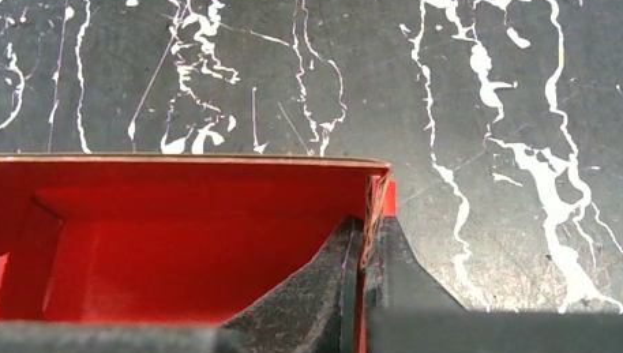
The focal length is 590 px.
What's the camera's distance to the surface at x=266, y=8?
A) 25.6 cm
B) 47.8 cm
A) 25.6 cm
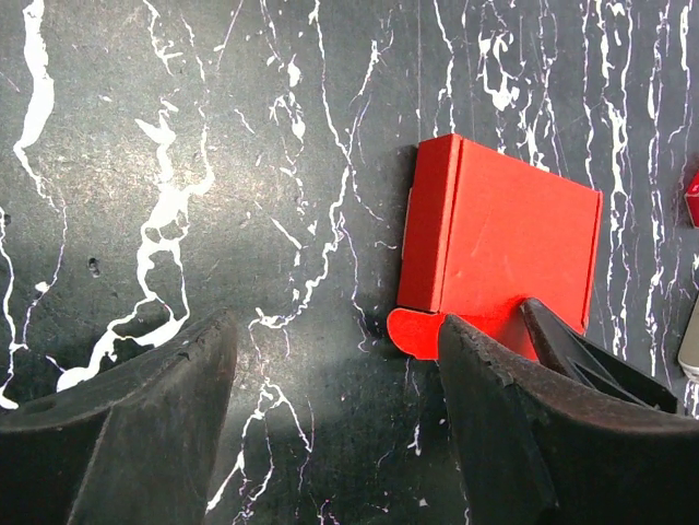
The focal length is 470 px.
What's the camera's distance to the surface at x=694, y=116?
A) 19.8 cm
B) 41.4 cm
B) 41.4 cm
